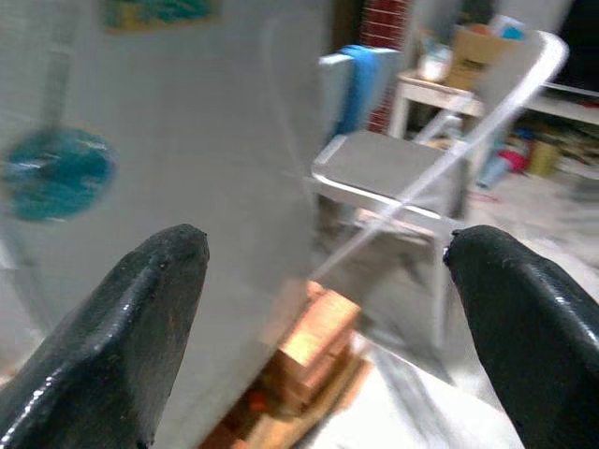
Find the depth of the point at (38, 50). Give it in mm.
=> 200 mm
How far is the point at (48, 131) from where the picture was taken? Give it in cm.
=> 21.9 cm
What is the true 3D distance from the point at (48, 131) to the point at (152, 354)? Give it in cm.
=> 20.9 cm
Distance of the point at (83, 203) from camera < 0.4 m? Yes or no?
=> Yes
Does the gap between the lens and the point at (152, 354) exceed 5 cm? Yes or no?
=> Yes
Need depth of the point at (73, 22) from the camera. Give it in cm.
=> 21.0 cm
